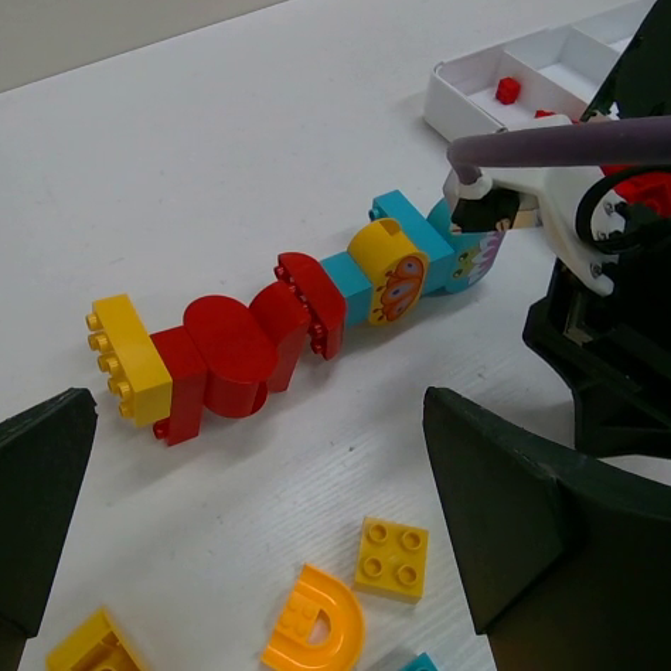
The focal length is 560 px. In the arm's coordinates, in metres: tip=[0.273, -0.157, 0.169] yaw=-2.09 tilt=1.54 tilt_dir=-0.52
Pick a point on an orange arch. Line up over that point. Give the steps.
Orange arch: pixel (314, 636)
Going straight down, the gripper lands at: (280, 566)
Error right in the image ~ 0.015 m
Error up in the image ~ -0.032 m
Image right, in the arm's axes = (cos(yaw), sin(yaw)) = (cos(-2.09), sin(-2.09)) = (-0.496, -0.868)
Image up, in the arm's axes = (-sin(yaw), cos(yaw)) = (0.868, -0.496)
Move = error right * image right + error up * image up = 0.015 * (-0.496, -0.868) + (-0.032) * (0.868, -0.496) = (-0.035, 0.003) m
New position = tip + move = (0.273, -0.157) + (-0.035, 0.003) = (0.238, -0.154) m
Length of the move = sqrt((-0.035)**2 + 0.003**2) = 0.035 m
Lined up before the move (within 0.02 m)? 0.035 >= 0.02, so no
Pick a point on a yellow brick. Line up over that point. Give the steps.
Yellow brick: pixel (98, 649)
Going straight down, the gripper lands at: (280, 566)
Error right in the image ~ -0.082 m
Error up in the image ~ -0.039 m
Image right, in the arm's axes = (cos(yaw), sin(yaw)) = (cos(-2.09), sin(-2.09)) = (-0.496, -0.868)
Image up, in the arm's axes = (-sin(yaw), cos(yaw)) = (0.868, -0.496)
Move = error right * image right + error up * image up = -0.082 * (-0.496, -0.868) + (-0.039) * (0.868, -0.496) = (0.007, 0.091) m
New position = tip + move = (0.273, -0.157) + (0.007, 0.091) = (0.280, -0.066) m
Length of the move = sqrt(0.007**2 + 0.091**2) = 0.091 m
Lined up before the move (within 0.02 m)? 0.091 >= 0.02, so no
